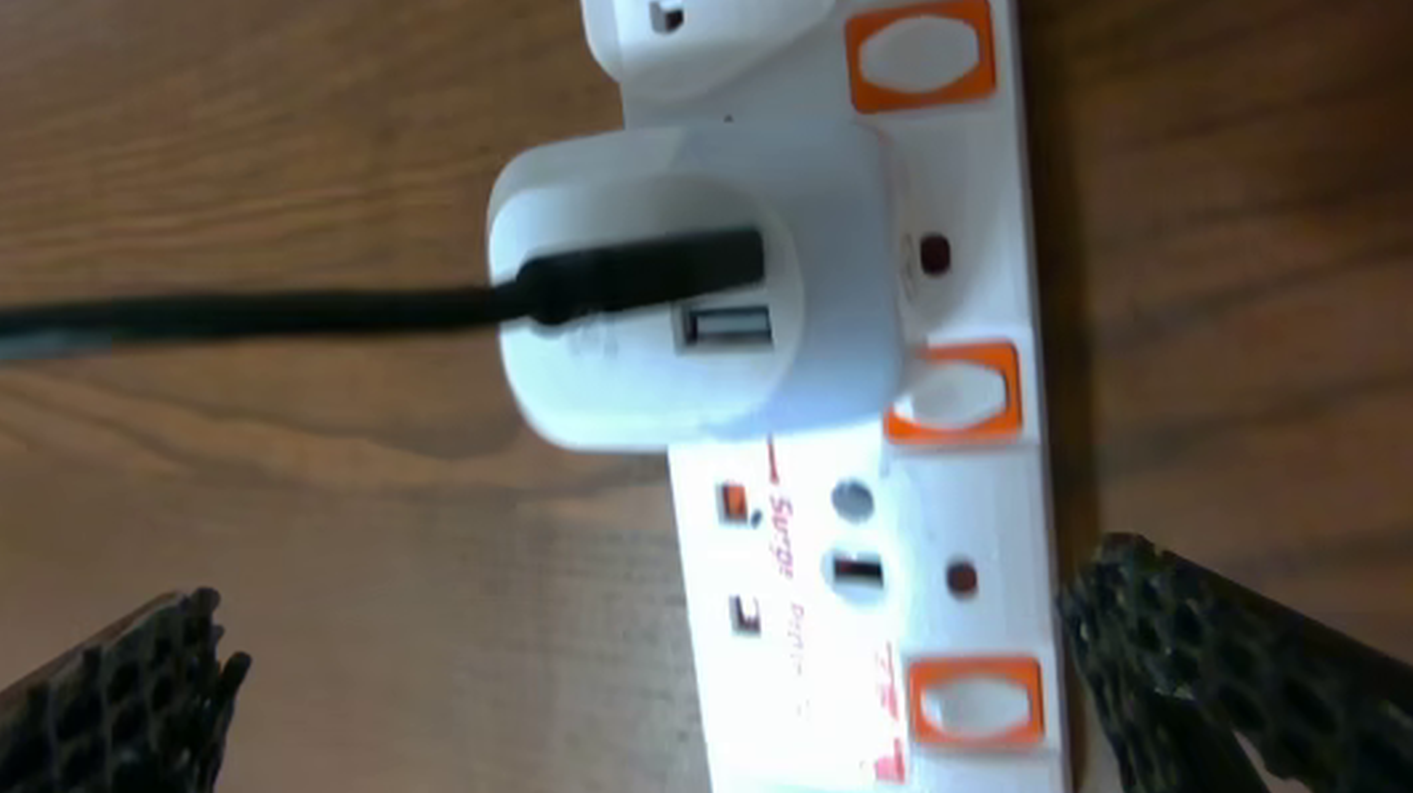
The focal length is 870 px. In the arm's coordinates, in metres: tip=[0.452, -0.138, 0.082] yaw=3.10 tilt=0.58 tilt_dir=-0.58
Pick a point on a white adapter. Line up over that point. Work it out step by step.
White adapter: at (773, 357)
Spot straight below the gripper: (800, 476)
Gap right in the image ≈ 0.006 m (measured in the arm's xy plane; from this camera angle, the point appears left of the landing spot)
Gap up in the image ≈ 0.027 m
Image right, in the arm's axes = (cos(yaw), sin(yaw)) = (cos(3.10), sin(3.10)) = (-0.999, 0.042)
Image up, in the arm's axes = (-sin(yaw), cos(yaw)) = (-0.042, -0.999)
Move = gap right × image right + gap up × image up = 0.006 × (-0.999, 0.042) + 0.027 × (-0.042, -0.999) = (-0.007, -0.027) m
Goal = tip + move = (0.452, -0.138) + (-0.007, -0.027) = (0.445, -0.165) m
Distance to move = √((-0.007)² + (-0.027)²) = 0.028 m
Lined up before moving (within 0.02 m)? 0.028 ≥ 0.02, so no
